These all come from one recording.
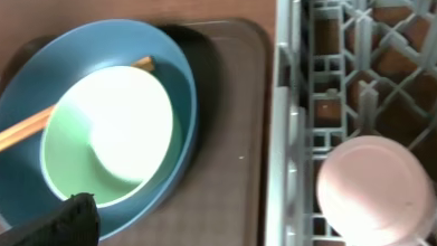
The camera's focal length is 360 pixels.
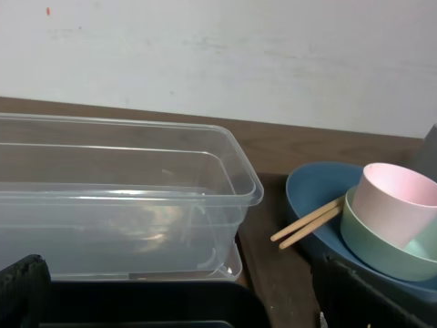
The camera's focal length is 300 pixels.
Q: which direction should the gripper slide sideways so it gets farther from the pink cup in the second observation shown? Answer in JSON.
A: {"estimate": "left"}
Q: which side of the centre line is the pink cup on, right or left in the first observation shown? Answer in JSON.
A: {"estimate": "right"}
